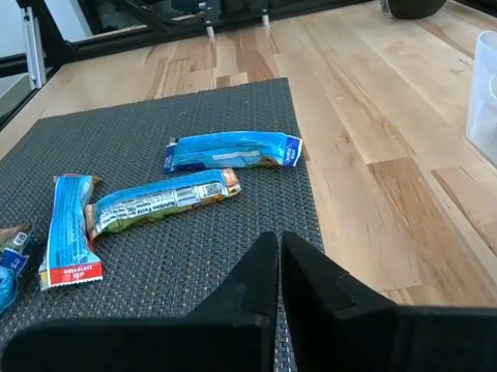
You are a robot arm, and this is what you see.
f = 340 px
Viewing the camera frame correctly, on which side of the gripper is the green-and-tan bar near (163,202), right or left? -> left
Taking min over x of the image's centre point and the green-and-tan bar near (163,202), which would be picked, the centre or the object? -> the object
